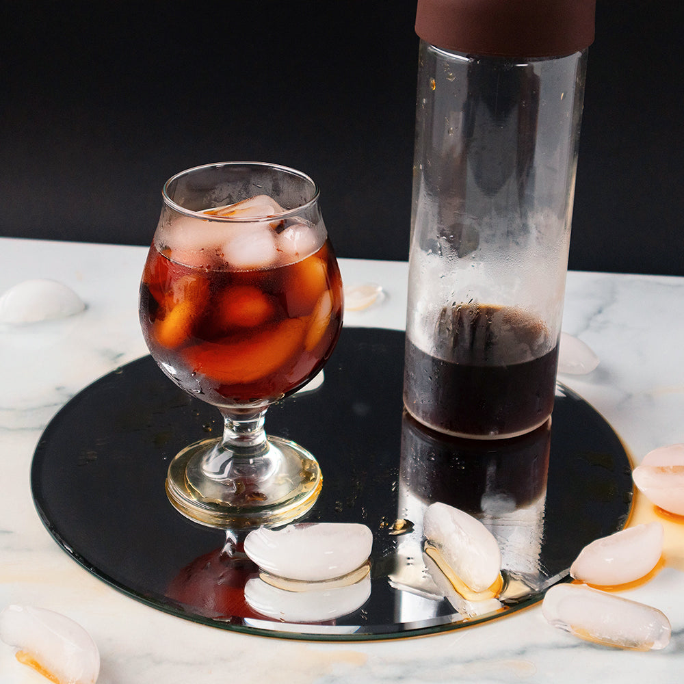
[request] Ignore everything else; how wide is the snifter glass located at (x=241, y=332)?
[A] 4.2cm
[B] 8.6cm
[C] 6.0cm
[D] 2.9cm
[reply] B
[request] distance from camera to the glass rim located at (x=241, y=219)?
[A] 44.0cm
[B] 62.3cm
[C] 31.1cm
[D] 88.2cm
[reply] B
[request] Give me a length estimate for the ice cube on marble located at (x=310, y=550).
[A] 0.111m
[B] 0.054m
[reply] B
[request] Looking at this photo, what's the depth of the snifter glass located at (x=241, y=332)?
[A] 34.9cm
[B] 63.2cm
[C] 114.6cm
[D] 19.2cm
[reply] B
